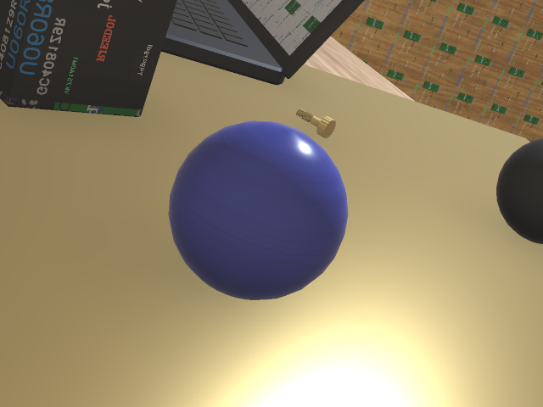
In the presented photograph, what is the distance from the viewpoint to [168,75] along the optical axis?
0.48 metres

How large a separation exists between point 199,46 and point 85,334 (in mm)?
338

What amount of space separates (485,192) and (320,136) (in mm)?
107

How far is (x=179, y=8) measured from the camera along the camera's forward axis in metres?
0.60

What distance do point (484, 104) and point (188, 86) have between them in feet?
11.96

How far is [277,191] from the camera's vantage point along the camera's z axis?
0.764 feet

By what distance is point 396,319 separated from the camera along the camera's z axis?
0.29 metres

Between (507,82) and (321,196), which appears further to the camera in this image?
(507,82)

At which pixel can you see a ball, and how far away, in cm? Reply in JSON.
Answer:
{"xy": [258, 210], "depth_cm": 23.1}

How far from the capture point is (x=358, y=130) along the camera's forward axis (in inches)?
20.46

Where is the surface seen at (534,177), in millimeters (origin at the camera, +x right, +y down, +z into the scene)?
(131, -13, 406)

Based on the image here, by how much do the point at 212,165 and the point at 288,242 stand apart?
0.104ft

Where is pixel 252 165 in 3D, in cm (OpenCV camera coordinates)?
(-0.5, -1.1, 23.5)

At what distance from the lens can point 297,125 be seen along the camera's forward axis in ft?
1.57

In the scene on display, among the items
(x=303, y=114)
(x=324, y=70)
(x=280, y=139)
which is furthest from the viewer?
(x=324, y=70)

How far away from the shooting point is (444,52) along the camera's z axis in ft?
12.38

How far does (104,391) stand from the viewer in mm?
198

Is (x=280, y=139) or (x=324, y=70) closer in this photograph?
(x=280, y=139)
